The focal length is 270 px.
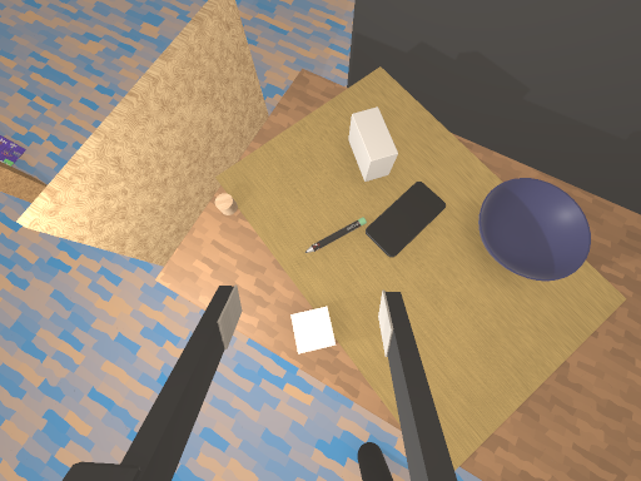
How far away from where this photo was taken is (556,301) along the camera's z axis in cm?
47.3

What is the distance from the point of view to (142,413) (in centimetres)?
100.4

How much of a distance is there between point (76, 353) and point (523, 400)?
143.6 cm

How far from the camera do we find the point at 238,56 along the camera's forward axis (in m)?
0.642

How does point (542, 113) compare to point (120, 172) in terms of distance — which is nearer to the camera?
point (120, 172)

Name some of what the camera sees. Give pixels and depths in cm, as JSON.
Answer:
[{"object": "bowl", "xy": [535, 229], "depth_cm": 50.2}, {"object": "cylinder", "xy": [225, 204], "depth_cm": 50.1}, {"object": "box", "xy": [372, 144], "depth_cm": 47.2}, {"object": "marker", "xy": [337, 234], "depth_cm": 49.8}, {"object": "phone", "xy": [405, 218], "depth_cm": 50.9}, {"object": "cube", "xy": [313, 330], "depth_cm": 41.4}]

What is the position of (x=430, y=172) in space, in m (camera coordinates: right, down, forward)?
(0.218, -0.136, 0.541)

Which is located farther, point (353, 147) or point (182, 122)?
point (182, 122)

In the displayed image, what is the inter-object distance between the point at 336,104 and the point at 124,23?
1.700 meters

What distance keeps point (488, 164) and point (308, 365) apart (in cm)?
51.6

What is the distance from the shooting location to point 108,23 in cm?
150.0

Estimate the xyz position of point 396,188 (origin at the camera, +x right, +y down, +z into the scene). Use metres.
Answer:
(0.149, -0.102, 0.534)

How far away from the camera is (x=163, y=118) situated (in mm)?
539

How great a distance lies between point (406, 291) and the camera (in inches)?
19.01

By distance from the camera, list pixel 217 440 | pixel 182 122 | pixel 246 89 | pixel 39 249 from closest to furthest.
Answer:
pixel 182 122
pixel 246 89
pixel 217 440
pixel 39 249

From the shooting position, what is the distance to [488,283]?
1.586 feet

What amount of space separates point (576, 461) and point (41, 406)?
1.580 metres

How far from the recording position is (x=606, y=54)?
56.2 cm
